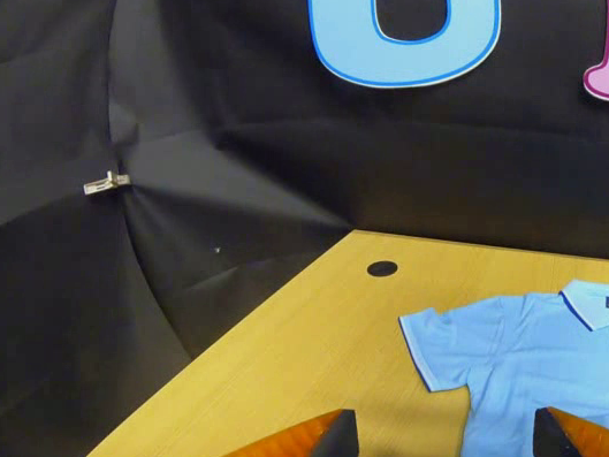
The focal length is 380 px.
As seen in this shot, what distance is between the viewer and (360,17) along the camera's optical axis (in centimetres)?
47.0

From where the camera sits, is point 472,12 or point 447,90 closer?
point 472,12

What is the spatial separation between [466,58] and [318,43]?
0.774ft

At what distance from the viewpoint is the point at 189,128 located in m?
0.706

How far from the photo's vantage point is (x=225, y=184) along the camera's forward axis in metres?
0.738

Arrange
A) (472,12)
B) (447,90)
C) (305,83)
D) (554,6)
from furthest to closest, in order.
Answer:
(305,83)
(447,90)
(472,12)
(554,6)

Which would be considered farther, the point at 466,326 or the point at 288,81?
the point at 288,81

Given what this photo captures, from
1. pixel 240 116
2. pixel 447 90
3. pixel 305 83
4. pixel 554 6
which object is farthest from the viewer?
pixel 240 116

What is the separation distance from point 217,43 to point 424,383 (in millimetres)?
731

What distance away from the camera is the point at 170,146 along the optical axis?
68.6 cm

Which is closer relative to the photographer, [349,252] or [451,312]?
[451,312]

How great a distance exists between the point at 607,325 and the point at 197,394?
534 millimetres

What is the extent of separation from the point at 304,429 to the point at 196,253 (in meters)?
0.672

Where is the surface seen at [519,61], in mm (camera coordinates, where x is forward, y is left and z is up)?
(379, -250, 255)

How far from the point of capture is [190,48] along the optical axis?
2.195 ft

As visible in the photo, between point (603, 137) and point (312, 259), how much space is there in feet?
2.026

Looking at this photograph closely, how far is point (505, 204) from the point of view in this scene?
53.0 centimetres

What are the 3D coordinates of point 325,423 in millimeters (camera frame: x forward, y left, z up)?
(131, -1, -86)

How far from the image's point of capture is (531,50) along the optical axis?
0.362m

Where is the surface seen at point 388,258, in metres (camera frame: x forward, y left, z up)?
(0.644, -0.147, -0.060)

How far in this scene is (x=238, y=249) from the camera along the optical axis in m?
0.799

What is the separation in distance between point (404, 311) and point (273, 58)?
0.514 metres

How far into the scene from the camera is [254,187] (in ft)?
2.453
